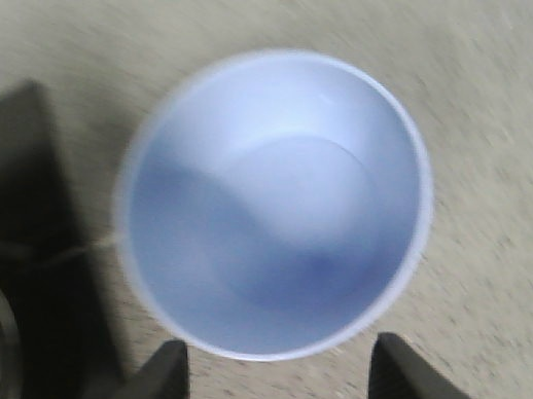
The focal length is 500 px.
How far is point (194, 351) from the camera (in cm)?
30.9
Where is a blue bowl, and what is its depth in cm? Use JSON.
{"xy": [275, 201], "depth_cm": 30.2}
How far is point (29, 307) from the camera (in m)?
0.33
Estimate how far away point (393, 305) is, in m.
0.29
